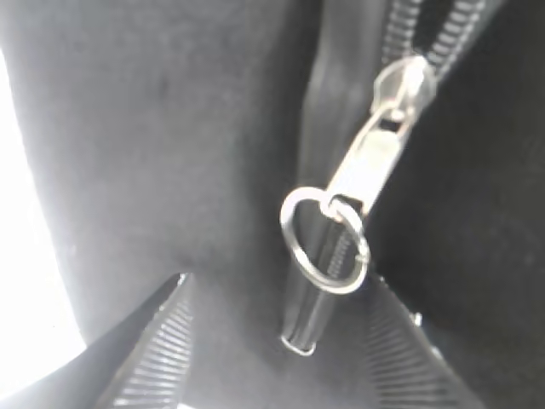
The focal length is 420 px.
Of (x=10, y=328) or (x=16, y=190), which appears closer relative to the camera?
(x=10, y=328)

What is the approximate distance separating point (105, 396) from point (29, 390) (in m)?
0.013

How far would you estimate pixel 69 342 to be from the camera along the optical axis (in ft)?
0.559

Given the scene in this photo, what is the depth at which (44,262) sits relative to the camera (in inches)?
7.48

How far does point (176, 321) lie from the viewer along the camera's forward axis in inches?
3.88

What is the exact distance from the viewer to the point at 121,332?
8.7cm

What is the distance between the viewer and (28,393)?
6.5cm

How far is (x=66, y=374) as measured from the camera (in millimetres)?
71

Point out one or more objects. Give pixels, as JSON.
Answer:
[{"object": "ring", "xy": [325, 243]}, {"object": "zipper", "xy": [388, 156]}]

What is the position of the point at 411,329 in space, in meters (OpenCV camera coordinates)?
(0.029, 0.029, 0.087)

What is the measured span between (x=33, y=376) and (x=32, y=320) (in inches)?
0.88

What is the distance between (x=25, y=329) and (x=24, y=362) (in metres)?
0.014

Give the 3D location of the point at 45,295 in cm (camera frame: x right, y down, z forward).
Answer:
(-9.7, 4.5, 18.1)

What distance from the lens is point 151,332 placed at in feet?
0.282

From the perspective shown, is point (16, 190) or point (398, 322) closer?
point (398, 322)

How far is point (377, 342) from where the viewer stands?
0.345 feet

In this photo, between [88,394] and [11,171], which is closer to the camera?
[88,394]
